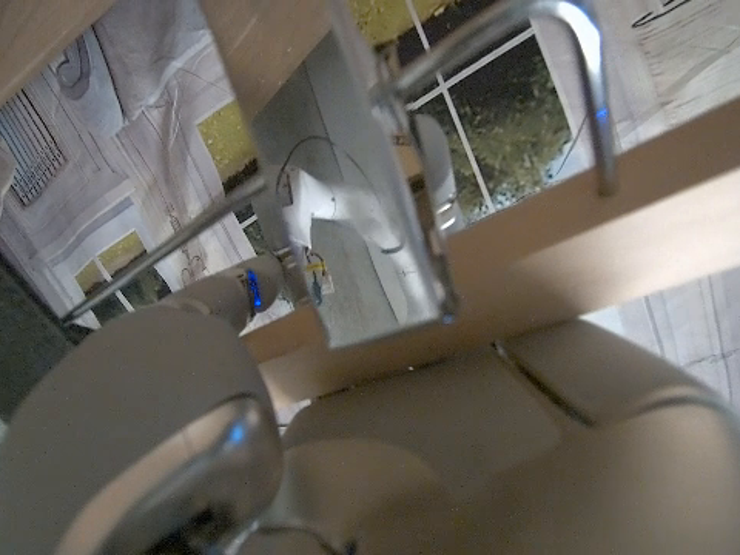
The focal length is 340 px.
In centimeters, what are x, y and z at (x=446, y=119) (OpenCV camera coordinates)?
(6.7, -12.9, 31.5)

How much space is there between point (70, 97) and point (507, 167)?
1.860 ft

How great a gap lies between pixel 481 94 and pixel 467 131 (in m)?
0.028

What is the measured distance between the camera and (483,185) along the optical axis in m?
0.317

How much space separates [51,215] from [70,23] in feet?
0.880

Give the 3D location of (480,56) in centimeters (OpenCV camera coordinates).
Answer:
(9.1, -17.1, 30.0)

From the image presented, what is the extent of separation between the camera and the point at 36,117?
1.531 ft

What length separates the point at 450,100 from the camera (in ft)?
1.021

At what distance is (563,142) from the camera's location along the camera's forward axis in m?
0.296

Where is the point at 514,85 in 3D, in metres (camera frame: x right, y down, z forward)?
(0.118, -0.146, 0.296)

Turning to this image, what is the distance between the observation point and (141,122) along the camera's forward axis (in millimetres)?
445

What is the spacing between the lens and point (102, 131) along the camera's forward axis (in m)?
0.456

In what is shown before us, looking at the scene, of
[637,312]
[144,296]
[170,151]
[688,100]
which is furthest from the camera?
[144,296]

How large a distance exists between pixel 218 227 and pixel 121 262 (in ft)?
0.693

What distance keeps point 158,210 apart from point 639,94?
1.799 ft

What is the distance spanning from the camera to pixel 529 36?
289 millimetres

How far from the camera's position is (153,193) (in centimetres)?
47.3

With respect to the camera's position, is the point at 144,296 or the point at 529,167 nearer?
the point at 529,167

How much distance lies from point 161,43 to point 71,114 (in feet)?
0.579

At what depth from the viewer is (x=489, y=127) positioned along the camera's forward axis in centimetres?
30.6

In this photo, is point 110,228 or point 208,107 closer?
point 208,107

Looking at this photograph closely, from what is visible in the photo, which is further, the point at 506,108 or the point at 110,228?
the point at 110,228

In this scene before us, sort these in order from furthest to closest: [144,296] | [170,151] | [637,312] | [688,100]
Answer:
1. [144,296]
2. [170,151]
3. [637,312]
4. [688,100]
